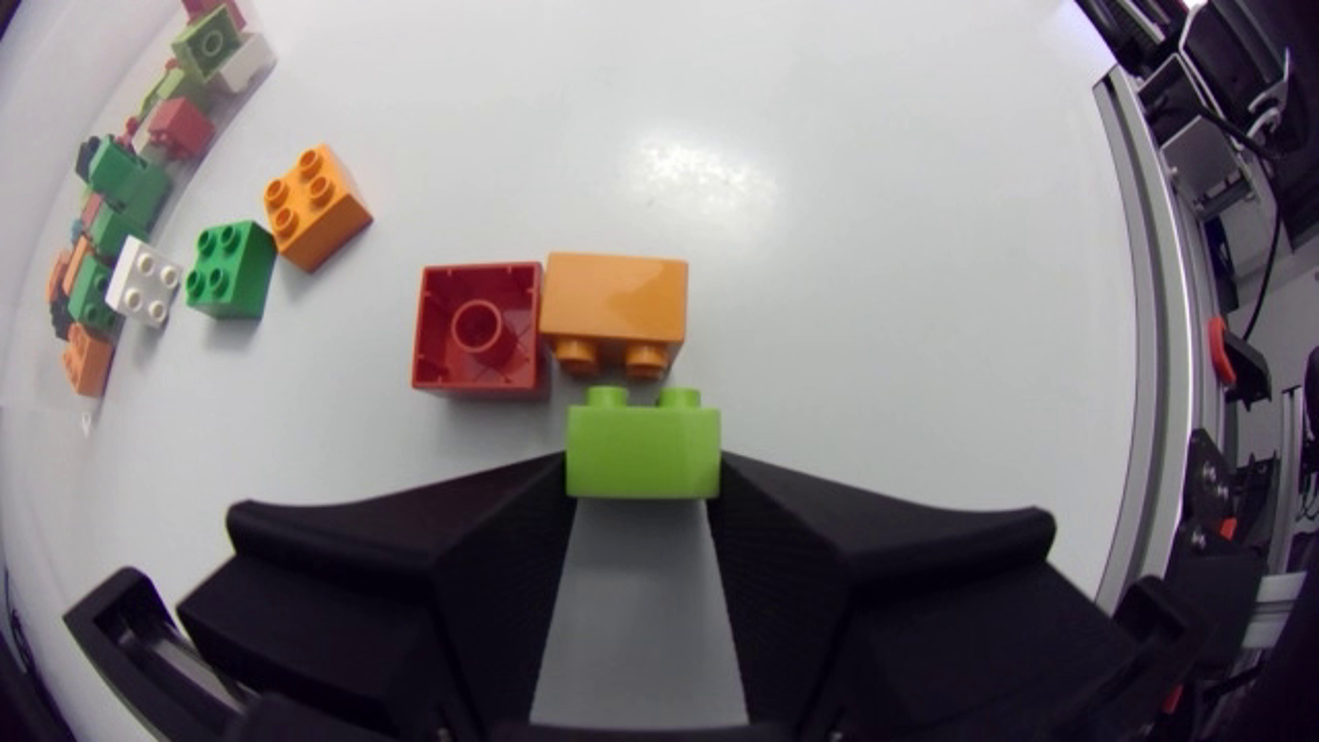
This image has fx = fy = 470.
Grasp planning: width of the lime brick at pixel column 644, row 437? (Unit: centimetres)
1.9 centimetres
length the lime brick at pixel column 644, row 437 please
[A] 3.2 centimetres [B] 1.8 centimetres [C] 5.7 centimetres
A
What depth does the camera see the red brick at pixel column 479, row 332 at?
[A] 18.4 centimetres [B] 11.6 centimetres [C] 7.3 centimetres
B
